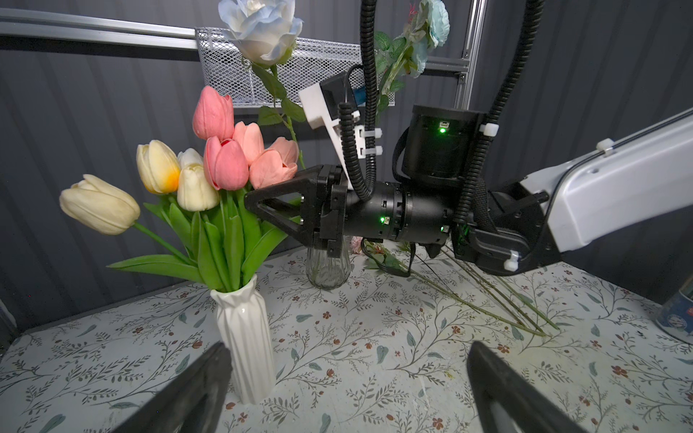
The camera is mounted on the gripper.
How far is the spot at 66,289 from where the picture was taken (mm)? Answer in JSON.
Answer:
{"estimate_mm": 477}
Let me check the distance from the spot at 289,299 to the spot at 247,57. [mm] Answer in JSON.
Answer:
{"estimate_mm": 415}
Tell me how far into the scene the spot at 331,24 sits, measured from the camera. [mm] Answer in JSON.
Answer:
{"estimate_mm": 550}
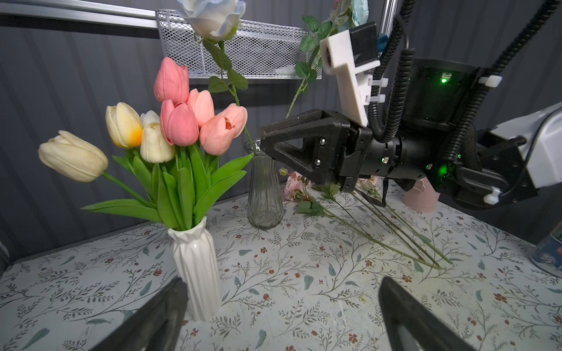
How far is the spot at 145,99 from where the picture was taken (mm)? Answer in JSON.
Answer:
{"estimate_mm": 475}
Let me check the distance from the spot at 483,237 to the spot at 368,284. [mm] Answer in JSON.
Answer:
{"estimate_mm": 376}
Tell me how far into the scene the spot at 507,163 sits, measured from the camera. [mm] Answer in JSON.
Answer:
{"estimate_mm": 194}
